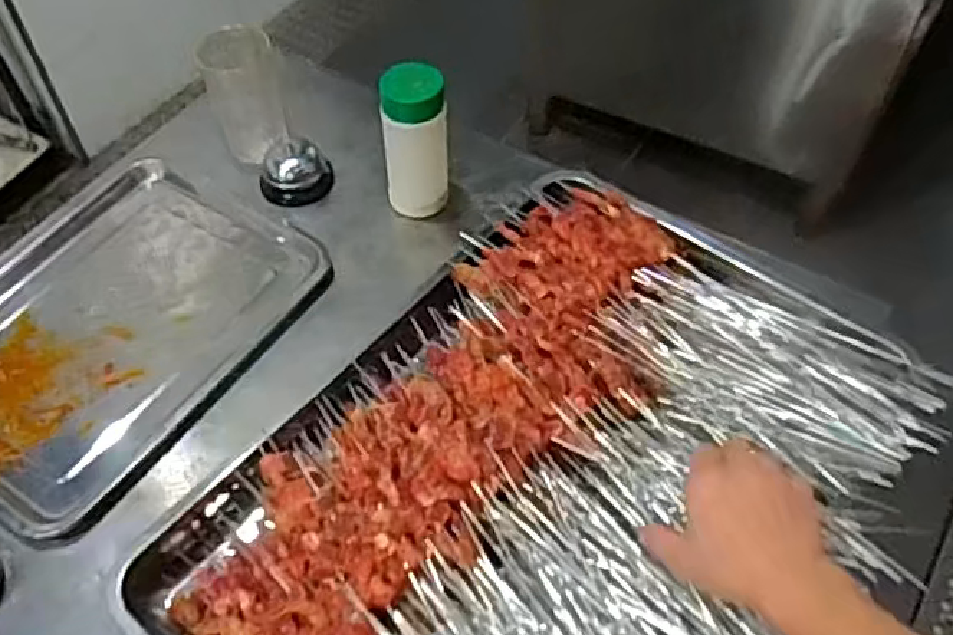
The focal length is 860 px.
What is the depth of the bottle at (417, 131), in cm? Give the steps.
Edges: (409, 61), (420, 220)
True size ≈ 16.2 cm
Apparent size = √((420 − 409)² + (220 − 61)²) = 159 px
Distance = focal length × true size ÷ apparent size = 860 × 16.2 ÷ 159 = 87.6 cm
